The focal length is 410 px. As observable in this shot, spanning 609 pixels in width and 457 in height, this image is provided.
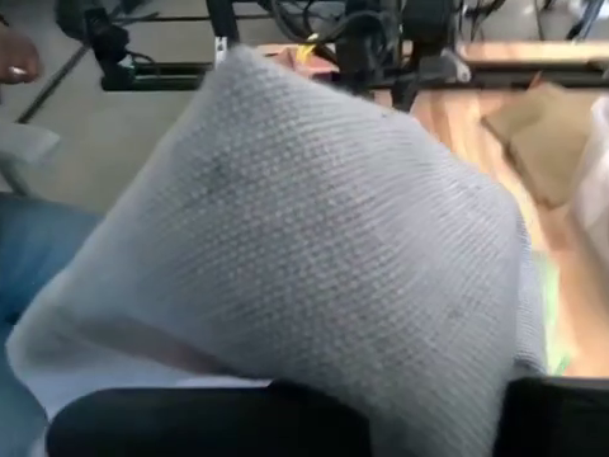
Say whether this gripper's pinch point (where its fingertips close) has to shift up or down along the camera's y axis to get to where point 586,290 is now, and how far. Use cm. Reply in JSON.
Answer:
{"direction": "down", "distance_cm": 5.7}

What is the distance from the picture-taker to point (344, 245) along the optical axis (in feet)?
0.20

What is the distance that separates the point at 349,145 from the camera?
2.60 inches

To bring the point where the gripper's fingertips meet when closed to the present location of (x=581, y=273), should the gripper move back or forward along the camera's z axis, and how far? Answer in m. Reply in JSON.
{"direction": "forward", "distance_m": 0.383}

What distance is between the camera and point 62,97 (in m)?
2.51

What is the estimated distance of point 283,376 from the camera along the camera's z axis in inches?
2.53

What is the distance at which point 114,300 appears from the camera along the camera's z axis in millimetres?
76

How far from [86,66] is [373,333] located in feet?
10.41

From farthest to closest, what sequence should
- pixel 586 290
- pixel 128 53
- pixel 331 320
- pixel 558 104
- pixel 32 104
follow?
pixel 32 104, pixel 128 53, pixel 558 104, pixel 586 290, pixel 331 320

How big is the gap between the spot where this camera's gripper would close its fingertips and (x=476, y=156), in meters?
0.61

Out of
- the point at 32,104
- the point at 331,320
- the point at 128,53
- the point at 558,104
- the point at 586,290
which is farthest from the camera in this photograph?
the point at 32,104

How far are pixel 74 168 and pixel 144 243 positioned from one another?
7.519 ft

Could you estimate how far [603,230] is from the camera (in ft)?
1.59

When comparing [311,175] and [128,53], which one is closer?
[311,175]

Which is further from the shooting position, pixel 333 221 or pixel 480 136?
pixel 480 136

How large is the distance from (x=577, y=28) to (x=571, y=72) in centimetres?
229.9

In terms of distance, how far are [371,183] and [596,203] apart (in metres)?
0.57

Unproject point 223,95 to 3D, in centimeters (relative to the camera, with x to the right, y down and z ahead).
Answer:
(-1.2, -2.1, 6.5)

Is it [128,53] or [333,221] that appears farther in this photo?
[128,53]

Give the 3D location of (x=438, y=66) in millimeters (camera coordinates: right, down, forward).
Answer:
(159, -192, 474)

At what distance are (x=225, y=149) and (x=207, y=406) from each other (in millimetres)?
40

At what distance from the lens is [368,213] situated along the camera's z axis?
0.209 ft

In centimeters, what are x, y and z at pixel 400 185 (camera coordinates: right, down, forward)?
(1.6, -0.7, 6.8)

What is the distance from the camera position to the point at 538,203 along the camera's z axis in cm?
57.1

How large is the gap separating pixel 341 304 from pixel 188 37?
107.73 inches

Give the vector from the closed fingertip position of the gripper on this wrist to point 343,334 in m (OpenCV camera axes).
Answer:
(-0.015, -0.003, -0.048)

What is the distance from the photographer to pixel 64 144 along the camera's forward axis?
2216 mm
